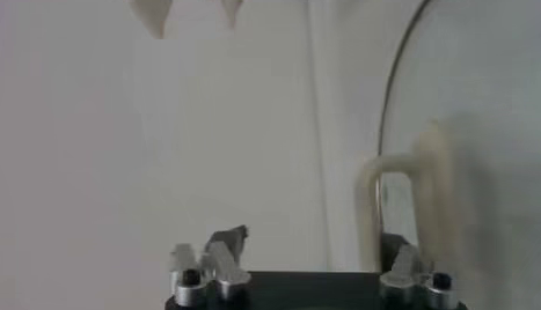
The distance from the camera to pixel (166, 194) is 56.5 cm.
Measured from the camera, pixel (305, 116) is 57.6 cm away.
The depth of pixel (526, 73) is 16.2 cm.
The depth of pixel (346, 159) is 43.7 cm.
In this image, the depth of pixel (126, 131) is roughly 57.0 cm.
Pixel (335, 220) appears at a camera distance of 51.7 cm.
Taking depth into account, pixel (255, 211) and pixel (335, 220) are 12.1 cm apart.
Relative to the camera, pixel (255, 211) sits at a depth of 56.6 cm.
